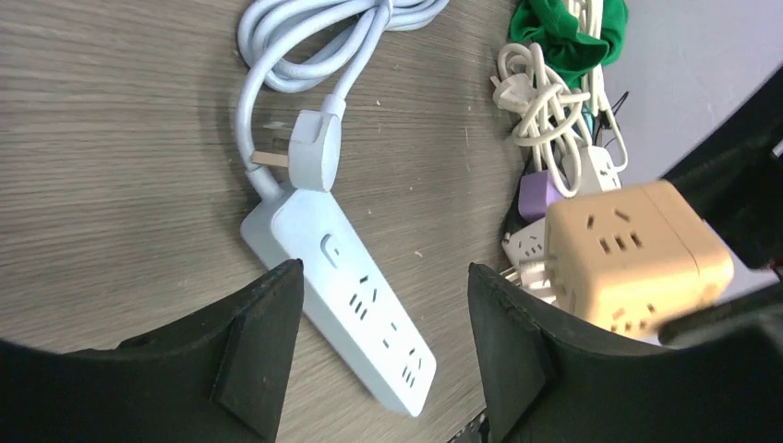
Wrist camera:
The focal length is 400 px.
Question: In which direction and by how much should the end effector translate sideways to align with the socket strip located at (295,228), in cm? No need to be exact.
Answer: Approximately 4 centimeters left.

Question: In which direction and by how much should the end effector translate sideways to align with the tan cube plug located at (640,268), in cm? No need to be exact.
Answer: Approximately 10 centimeters right.

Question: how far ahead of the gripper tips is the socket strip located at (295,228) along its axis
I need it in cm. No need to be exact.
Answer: Still 4 centimeters.

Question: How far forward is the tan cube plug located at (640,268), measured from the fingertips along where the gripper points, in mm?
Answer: 6 millimeters.

